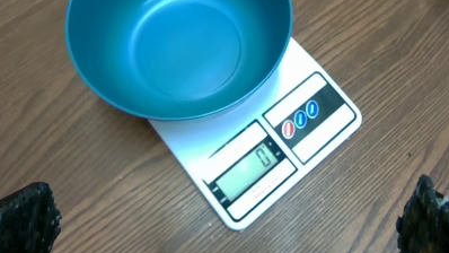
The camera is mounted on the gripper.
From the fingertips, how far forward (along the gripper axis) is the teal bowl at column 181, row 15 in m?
The along-axis distance from the fingertips to the teal bowl at column 181, row 15 works out to 0.26 meters.
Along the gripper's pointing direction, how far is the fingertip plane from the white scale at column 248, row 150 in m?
The white scale at column 248, row 150 lies ahead of the gripper tips, along the gripper axis, by 0.18 meters.
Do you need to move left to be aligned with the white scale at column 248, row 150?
no
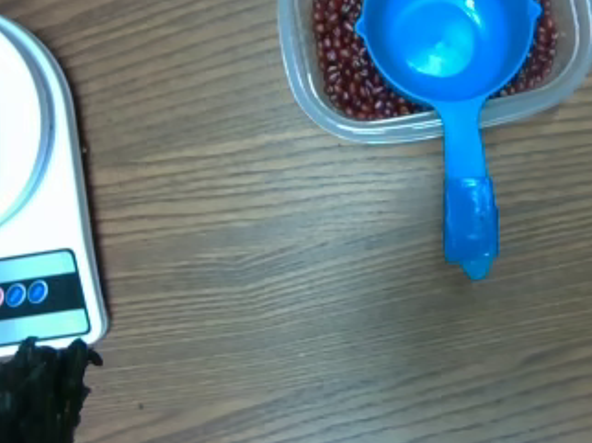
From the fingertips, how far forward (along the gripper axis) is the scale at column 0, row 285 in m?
The along-axis distance from the fingertips to the scale at column 0, row 285 works out to 0.23 meters.
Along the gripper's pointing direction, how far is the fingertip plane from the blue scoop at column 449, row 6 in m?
The blue scoop at column 449, row 6 lies ahead of the gripper tips, along the gripper axis, by 0.27 meters.
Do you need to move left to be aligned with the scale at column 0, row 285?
yes
